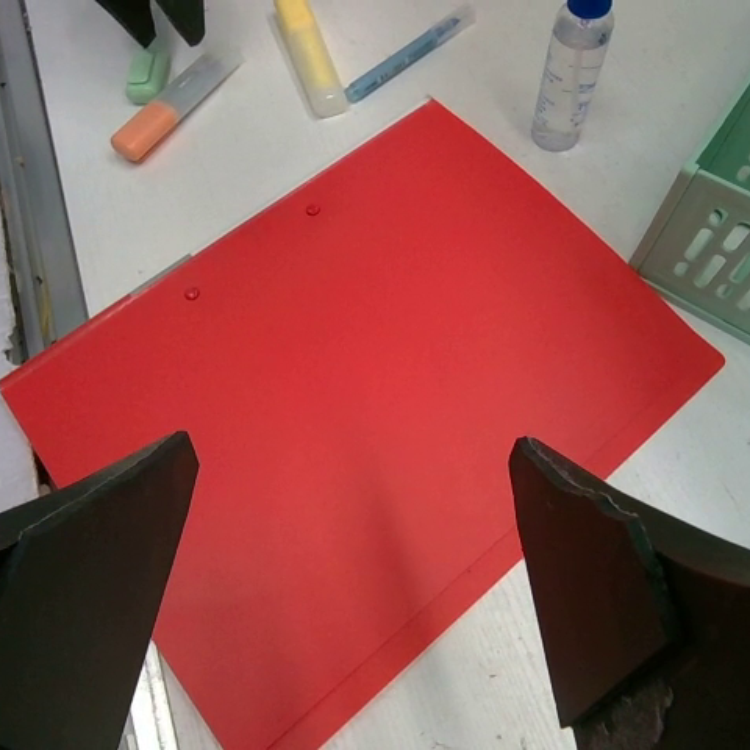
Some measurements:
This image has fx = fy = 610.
Which side of the highlighter near (194, 85), left or right in the camera view, faces away from the small bottle near (583, 27)?
left
Sideways bump of the highlighter near (194, 85) with the gripper: trailing edge is left or right, camera view?
right
If the robot's leftward approach in the camera view was meant to end in line with the small bottle near (583, 27), which error did it make, overshot or stopped short?
overshot
